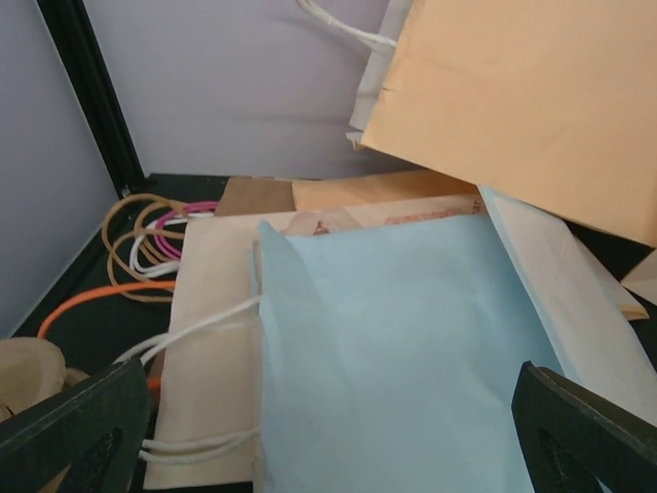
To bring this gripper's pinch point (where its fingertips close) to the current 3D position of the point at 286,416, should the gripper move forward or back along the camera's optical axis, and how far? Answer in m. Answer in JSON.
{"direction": "forward", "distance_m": 0.093}

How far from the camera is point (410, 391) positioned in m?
0.230

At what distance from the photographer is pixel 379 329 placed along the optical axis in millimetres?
256

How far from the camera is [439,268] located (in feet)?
0.933

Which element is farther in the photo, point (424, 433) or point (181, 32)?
point (181, 32)

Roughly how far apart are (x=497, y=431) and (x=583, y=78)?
0.777 ft

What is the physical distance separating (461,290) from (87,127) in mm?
448

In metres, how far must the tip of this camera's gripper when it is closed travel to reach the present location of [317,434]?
0.111

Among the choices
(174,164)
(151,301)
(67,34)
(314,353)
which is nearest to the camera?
(314,353)

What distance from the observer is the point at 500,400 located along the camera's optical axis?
23.4 cm

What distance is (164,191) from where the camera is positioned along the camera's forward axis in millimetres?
501

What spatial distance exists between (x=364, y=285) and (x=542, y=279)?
11.4 cm

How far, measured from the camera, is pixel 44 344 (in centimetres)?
16.9

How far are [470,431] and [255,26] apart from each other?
0.408m

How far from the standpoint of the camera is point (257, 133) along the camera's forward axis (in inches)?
19.14

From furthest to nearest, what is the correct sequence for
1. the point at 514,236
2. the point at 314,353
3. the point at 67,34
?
1. the point at 67,34
2. the point at 514,236
3. the point at 314,353

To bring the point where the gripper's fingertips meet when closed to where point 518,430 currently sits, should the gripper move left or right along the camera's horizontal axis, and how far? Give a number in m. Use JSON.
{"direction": "right", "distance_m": 0.043}

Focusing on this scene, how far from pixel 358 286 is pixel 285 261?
2.07 inches

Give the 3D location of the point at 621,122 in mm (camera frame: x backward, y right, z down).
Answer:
(-284, 208, -90)

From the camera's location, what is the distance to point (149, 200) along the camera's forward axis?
0.481 metres

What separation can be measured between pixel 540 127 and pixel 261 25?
289mm

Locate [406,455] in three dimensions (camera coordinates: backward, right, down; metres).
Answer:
(-0.203, 0.038, 0.105)

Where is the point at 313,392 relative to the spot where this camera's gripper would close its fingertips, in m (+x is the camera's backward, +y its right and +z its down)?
(-0.110, -0.009, 0.040)

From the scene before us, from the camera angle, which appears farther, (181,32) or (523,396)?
(181,32)

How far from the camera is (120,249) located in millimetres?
388

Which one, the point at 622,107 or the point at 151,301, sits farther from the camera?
the point at 151,301

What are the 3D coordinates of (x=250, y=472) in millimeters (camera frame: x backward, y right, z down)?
(-223, -44, 125)
